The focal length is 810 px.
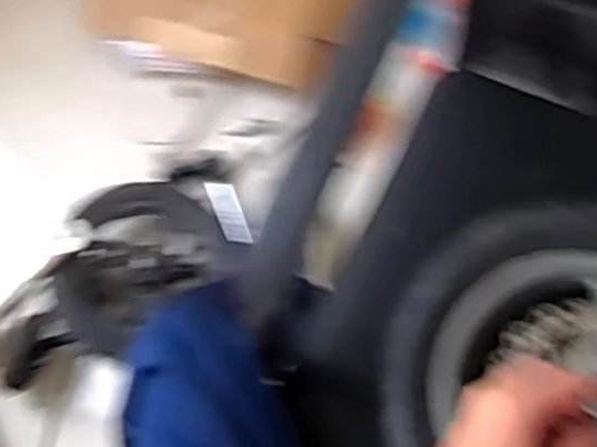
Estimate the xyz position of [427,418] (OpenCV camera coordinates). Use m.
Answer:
(0.098, 0.147, 0.608)

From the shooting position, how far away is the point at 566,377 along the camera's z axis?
51.3cm

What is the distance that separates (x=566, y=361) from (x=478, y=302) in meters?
0.078

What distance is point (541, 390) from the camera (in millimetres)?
509

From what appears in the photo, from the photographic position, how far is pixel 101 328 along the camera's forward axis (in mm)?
1174

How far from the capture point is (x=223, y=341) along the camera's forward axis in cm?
63.0

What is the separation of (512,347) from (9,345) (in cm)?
77.8

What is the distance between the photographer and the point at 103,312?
1.180 m

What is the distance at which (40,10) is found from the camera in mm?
1314

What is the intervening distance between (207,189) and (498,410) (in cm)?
79.0

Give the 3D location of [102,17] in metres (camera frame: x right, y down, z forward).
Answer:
(-0.307, -0.328, 1.292)

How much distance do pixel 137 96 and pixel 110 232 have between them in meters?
0.257

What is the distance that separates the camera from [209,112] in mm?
1278

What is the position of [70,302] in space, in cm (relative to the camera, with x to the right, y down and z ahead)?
(-31.2, 10.9, 114.8)

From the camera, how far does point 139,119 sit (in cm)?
130.0

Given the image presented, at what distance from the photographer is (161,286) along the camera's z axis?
3.944 ft

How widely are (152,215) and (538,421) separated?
30.08 inches
